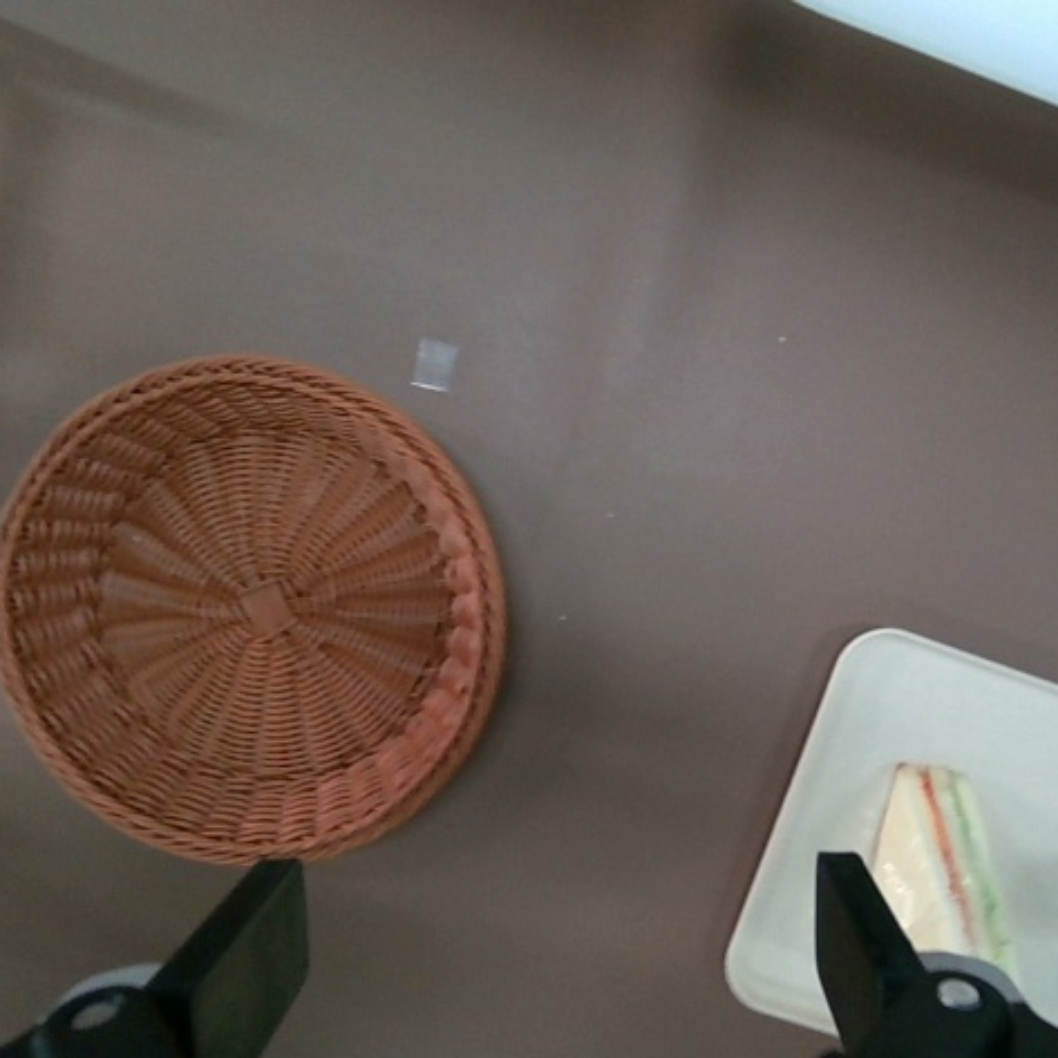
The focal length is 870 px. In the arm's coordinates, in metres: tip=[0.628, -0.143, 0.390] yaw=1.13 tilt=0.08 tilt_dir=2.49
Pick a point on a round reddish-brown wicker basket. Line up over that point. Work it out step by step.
Round reddish-brown wicker basket: at (247, 593)
Going straight down, the gripper lands at: (587, 579)
Error right in the image ~ -0.210 m
Error up in the image ~ -0.005 m
Image right, in the arm's axes = (cos(yaw), sin(yaw)) = (cos(1.13), sin(1.13)) = (0.427, 0.904)
Image up, in the arm's axes = (-sin(yaw), cos(yaw)) = (-0.904, 0.427)
Move = error right * image right + error up * image up = -0.210 * (0.427, 0.904) + (-0.005) * (-0.904, 0.427) = (-0.085, -0.192) m
Target = tip + move = (0.628, -0.143) + (-0.085, -0.192) = (0.543, -0.335) m
Distance to move = sqrt((-0.085)**2 + (-0.192)**2) = 0.210 m
Lined up before the move (within 0.02 m)? 0.210 >= 0.02, so no
